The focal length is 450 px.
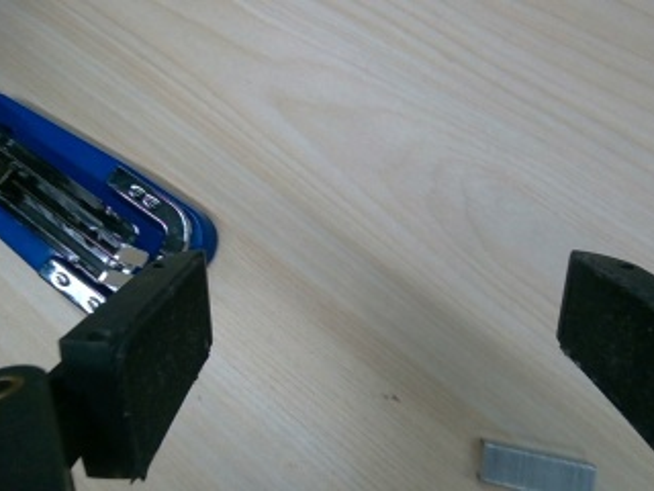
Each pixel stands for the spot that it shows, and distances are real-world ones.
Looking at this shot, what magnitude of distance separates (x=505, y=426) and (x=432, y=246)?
0.069 m

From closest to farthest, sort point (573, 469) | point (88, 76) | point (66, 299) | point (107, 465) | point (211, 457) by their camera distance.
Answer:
point (107, 465)
point (573, 469)
point (211, 457)
point (66, 299)
point (88, 76)

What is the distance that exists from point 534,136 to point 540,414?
105 millimetres

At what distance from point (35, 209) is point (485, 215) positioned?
178mm

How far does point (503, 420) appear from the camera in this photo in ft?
0.507

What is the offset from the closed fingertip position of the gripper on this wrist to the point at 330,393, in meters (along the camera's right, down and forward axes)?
(-0.012, 0.049, 0.053)

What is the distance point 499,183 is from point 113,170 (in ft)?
0.509

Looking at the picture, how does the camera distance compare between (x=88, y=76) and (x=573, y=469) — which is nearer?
(x=573, y=469)

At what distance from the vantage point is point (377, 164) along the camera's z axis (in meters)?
0.180

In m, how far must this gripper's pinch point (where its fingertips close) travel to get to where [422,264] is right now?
0.062

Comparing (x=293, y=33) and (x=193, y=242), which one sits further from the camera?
(x=293, y=33)

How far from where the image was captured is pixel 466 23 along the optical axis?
187 millimetres

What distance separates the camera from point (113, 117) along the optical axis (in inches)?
8.10

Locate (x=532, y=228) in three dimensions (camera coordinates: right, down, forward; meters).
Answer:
(0.078, -0.007, 0.166)

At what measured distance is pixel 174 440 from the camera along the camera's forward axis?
171 mm

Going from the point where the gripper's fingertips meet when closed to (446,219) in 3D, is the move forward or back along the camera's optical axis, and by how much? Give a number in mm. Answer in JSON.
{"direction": "forward", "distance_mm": 60}

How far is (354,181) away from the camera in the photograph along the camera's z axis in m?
0.181

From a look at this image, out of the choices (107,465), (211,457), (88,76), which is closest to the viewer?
(107,465)

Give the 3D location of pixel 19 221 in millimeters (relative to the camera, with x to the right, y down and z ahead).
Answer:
(-125, -10, 185)

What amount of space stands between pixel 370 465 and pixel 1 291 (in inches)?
6.75

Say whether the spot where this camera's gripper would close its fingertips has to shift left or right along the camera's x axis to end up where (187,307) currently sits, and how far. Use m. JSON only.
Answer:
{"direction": "left", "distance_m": 0.040}

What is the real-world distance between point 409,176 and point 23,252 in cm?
16.0

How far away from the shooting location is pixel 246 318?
0.176m

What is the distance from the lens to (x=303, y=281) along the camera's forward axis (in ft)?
0.576

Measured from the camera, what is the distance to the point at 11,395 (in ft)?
0.200

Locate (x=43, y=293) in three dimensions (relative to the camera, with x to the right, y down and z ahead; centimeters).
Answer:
(-12.0, 2.0, 19.3)

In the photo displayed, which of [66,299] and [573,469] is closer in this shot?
[573,469]
